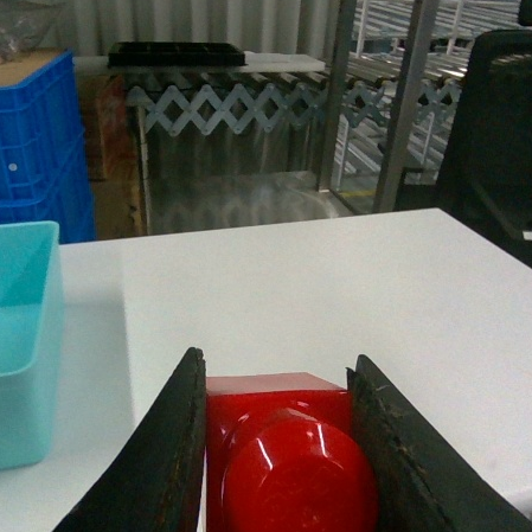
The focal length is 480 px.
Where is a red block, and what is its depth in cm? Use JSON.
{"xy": [286, 469], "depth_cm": 7.4}
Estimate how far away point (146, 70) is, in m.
1.557
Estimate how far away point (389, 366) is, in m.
0.487
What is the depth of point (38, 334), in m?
0.346
